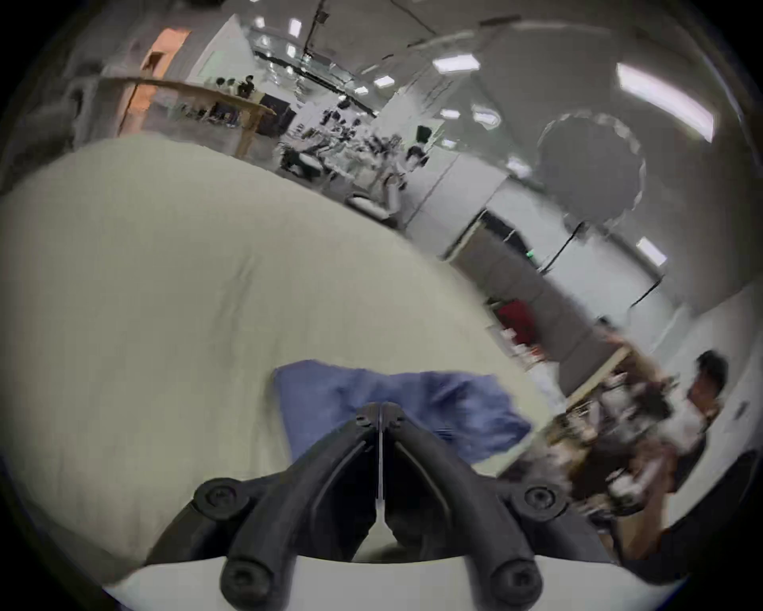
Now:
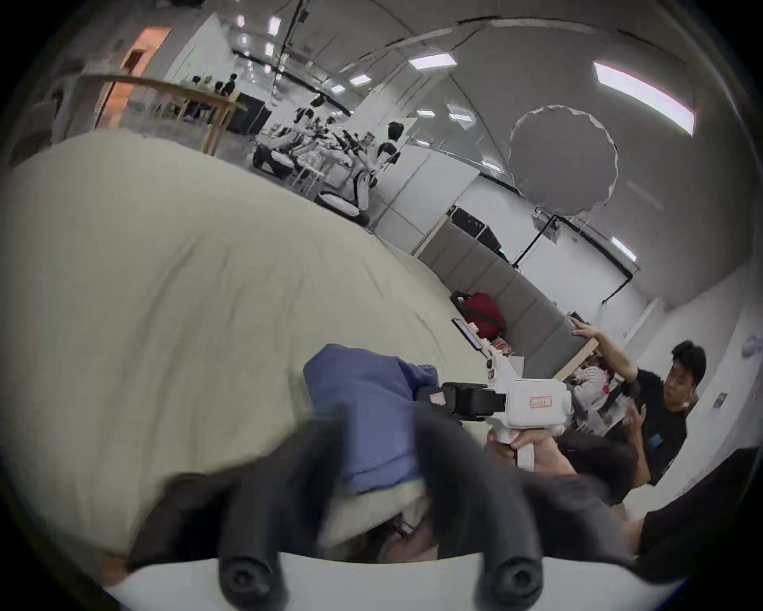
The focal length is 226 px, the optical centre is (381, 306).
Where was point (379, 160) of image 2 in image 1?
[408, 164]
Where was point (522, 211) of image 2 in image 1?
[551, 213]
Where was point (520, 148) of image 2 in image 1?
[549, 157]
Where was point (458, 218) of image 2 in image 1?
[488, 221]
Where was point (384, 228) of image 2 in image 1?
[415, 231]
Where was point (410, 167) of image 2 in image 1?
[438, 170]
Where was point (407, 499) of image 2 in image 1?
hidden
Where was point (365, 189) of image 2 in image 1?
[395, 192]
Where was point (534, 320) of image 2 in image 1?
[566, 327]
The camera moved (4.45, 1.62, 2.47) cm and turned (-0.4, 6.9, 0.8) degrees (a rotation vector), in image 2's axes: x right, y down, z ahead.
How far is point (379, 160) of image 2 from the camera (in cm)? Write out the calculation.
Match in image 1: (408, 164)
Lens distortion: too large to triangulate
Depth ≈ 219.7 cm
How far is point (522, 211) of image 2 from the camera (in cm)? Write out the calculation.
Match in image 1: (551, 213)
Lens distortion: too large to triangulate
Depth ≈ 593.8 cm
